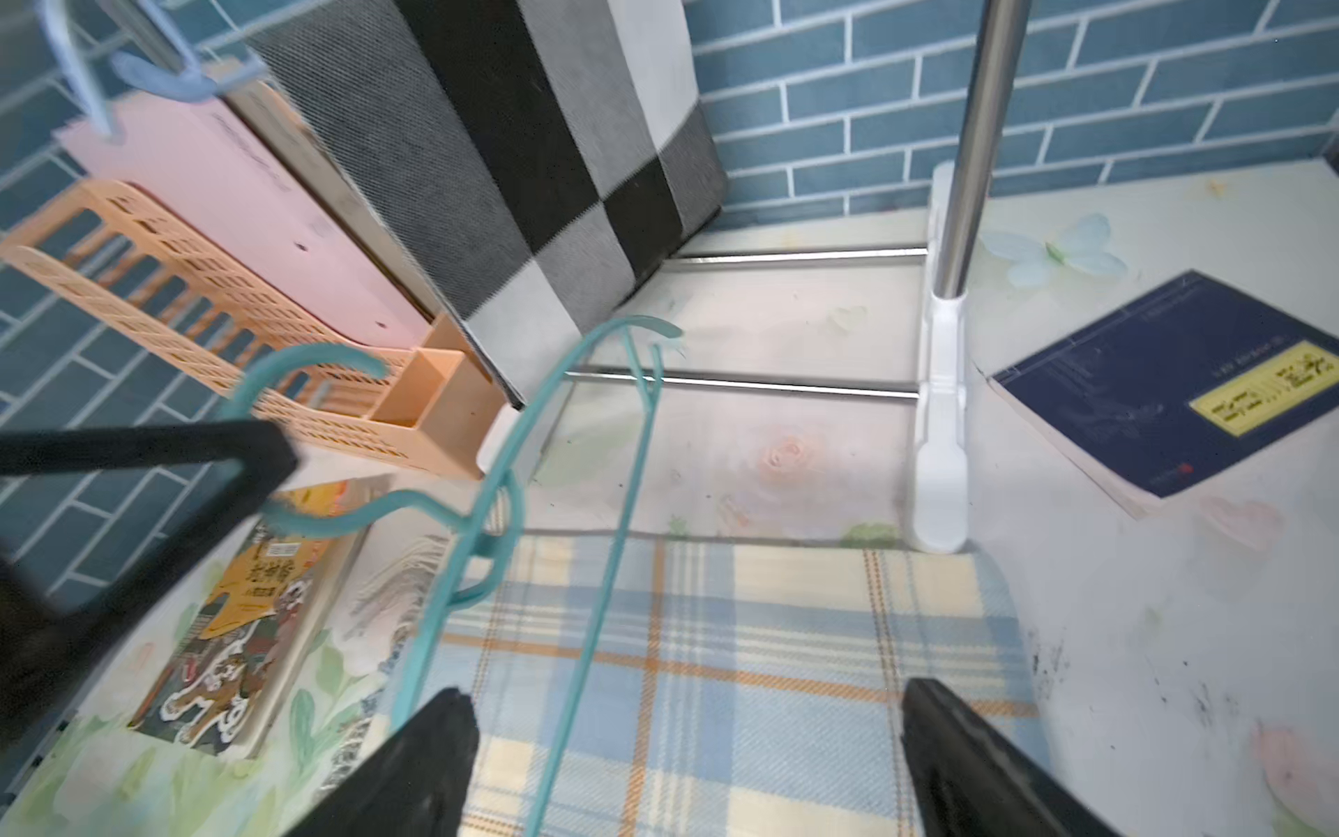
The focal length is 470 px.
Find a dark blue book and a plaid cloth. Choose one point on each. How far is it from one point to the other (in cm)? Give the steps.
Dark blue book: pixel (1178, 385), depth ≈ 33.2 cm
Plaid cloth: pixel (760, 652), depth ≈ 30.5 cm
Difference across the image ≈ 34.3 cm
Depth difference = 33.2 − 30.5 = 2.7 cm
Straight-line distance = √(difference across the image² + depth difference²) = √(34.3² + 2.7²) = 34.4 cm
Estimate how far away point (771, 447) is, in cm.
40.4
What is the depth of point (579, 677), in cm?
32.8
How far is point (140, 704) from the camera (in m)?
0.443
